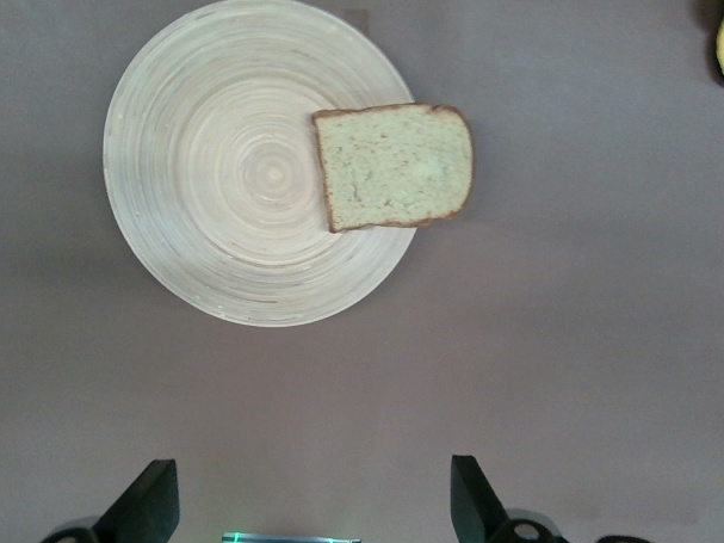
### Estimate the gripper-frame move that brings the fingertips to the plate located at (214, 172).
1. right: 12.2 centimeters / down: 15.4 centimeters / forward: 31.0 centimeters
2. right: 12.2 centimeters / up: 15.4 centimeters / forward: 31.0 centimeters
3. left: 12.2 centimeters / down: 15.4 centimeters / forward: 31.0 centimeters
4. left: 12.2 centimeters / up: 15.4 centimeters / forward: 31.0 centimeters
4. left: 12.2 centimeters / up: 15.4 centimeters / forward: 31.0 centimeters

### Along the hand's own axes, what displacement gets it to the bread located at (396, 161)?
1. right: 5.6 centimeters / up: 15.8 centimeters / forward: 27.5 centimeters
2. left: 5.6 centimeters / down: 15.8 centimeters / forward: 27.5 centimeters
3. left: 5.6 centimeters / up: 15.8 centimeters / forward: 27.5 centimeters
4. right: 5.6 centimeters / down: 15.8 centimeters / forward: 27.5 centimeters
1. right: 5.6 centimeters / up: 15.8 centimeters / forward: 27.5 centimeters

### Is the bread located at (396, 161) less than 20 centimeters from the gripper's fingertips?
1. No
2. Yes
1. No

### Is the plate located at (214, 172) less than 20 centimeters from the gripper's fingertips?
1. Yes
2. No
2. No

